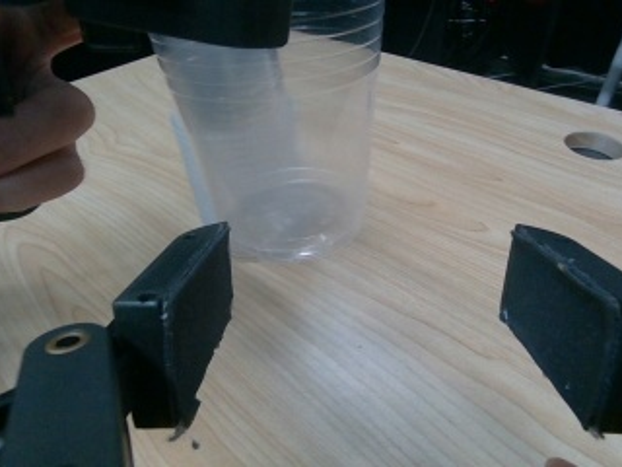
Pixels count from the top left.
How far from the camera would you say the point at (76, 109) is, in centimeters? approximately 15 centimeters
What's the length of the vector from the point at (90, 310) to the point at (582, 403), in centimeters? approximately 26 centimeters
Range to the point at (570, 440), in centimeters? approximately 18 centimeters
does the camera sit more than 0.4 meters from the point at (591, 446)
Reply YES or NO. NO
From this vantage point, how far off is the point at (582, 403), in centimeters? approximately 7 centimeters
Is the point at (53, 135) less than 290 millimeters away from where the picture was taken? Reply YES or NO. YES
